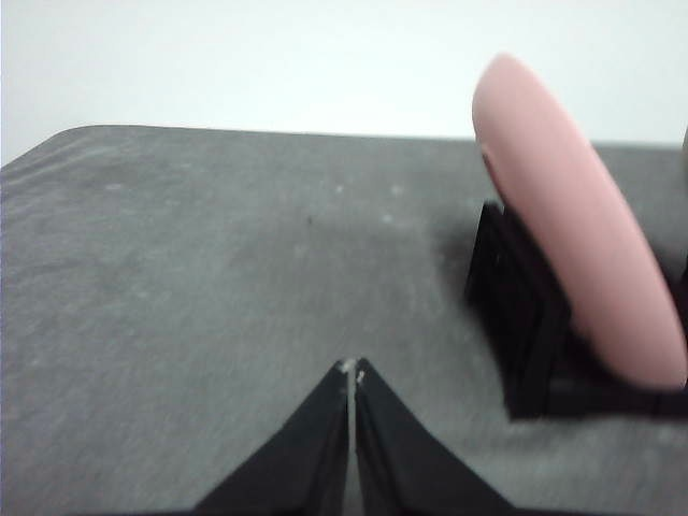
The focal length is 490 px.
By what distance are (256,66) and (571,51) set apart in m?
0.43

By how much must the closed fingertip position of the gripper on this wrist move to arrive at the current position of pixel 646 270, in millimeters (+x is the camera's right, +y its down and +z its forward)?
(112, -25, 66)

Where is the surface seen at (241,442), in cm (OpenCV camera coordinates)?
(-5.8, 9.6, 25.5)

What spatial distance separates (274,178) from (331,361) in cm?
30.9

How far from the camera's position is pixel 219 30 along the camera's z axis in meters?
0.64

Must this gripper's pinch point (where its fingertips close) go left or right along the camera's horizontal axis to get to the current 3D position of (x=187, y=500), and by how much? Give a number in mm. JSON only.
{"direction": "left", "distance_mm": 77}

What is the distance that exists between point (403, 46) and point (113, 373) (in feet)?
1.80

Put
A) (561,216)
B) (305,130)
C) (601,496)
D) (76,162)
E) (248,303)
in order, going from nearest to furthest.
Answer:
1. (561,216)
2. (601,496)
3. (248,303)
4. (76,162)
5. (305,130)

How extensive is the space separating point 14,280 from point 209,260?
0.463 feet

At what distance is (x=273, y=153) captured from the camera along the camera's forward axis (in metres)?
0.64

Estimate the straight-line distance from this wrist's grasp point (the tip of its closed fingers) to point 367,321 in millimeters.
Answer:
223

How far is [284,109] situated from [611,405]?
572 mm

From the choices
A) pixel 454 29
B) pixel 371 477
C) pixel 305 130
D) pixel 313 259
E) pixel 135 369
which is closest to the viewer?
pixel 371 477

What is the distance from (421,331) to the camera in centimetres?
33.9

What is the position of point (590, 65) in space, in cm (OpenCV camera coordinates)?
(32.5, -26.4, 67.0)

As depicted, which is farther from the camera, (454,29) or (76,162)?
(454,29)

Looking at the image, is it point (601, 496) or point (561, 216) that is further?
point (601, 496)

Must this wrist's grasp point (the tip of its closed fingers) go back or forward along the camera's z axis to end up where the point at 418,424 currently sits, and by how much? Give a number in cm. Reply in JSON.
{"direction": "back", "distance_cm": 3.4}

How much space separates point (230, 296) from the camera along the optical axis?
364 millimetres

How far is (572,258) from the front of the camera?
204mm

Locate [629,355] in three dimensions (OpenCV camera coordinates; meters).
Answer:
(0.123, 0.043, 0.218)

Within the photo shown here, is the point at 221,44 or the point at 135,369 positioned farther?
the point at 221,44

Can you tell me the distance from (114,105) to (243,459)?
0.62 m

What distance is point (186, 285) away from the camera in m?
0.37

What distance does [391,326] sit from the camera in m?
0.34

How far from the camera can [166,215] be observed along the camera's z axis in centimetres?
47.2

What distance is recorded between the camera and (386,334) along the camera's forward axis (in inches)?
13.15
